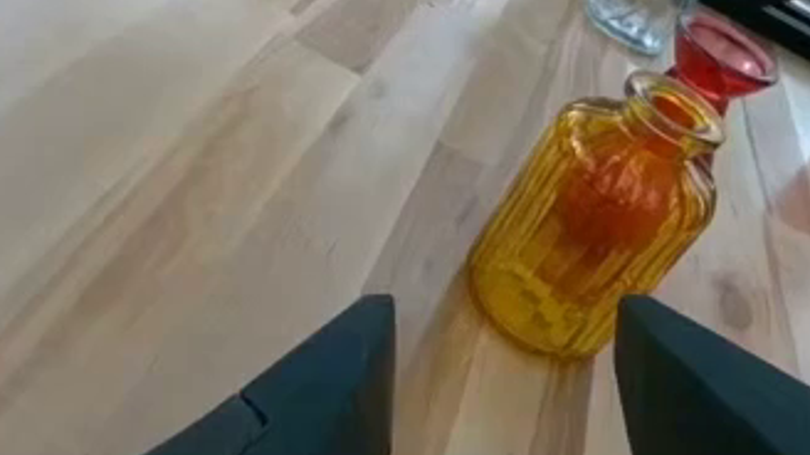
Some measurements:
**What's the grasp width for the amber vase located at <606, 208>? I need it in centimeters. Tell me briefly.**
Maybe 5.9 cm.

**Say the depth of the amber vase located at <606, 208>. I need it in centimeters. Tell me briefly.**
It's roughly 24.9 cm from the lens.

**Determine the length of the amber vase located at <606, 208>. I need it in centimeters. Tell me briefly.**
It comes to about 10.1 cm.

